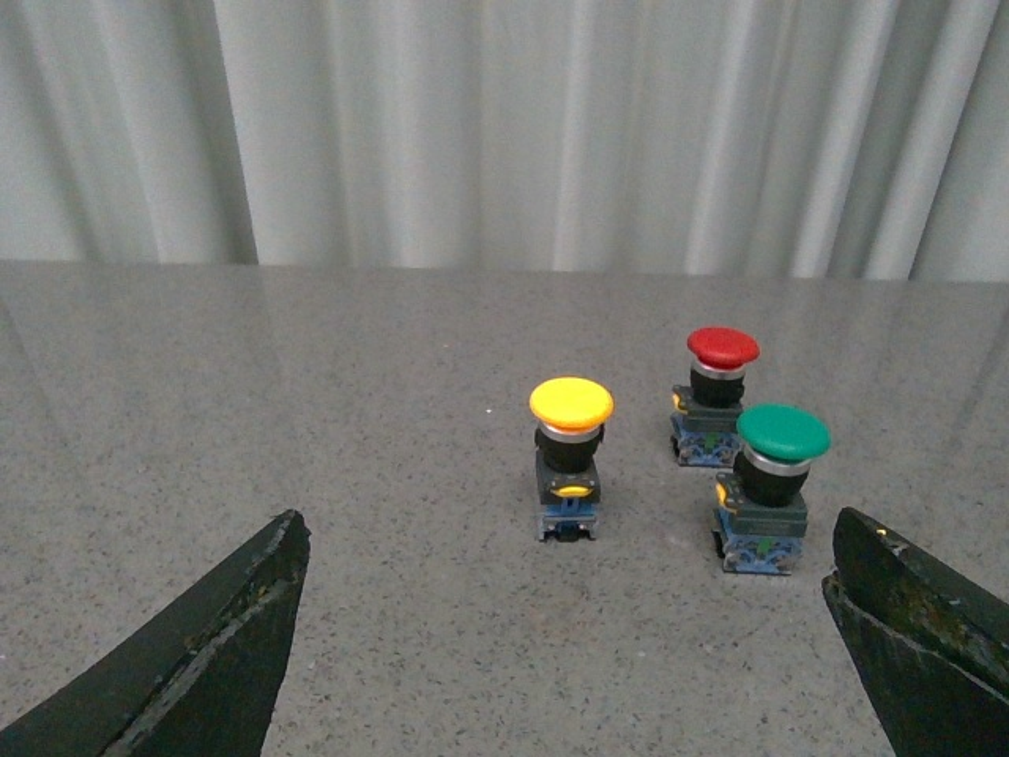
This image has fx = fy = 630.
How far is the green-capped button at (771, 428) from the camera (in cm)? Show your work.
Actual size ≈ 3.7 cm
Endpoints: (740, 418), (828, 447)
Size in the image = √((828 − 740)² + (447 − 418)²) = 93 px
Depth = focal length × actual size / size in the image = 630 × 3.7 / 93 = 25.1 cm
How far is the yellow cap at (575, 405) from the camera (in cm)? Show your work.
Actual size ≈ 3.9 cm
Endpoints: (530, 405), (614, 405)
Size in the image = 614 − 530 = 84 px
Depth = focal length × actual size / size in the image = 630 × 3.9 / 84 = 29.2 cm
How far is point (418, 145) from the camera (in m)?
0.61
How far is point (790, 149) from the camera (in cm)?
63.6
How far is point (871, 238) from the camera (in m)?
0.69
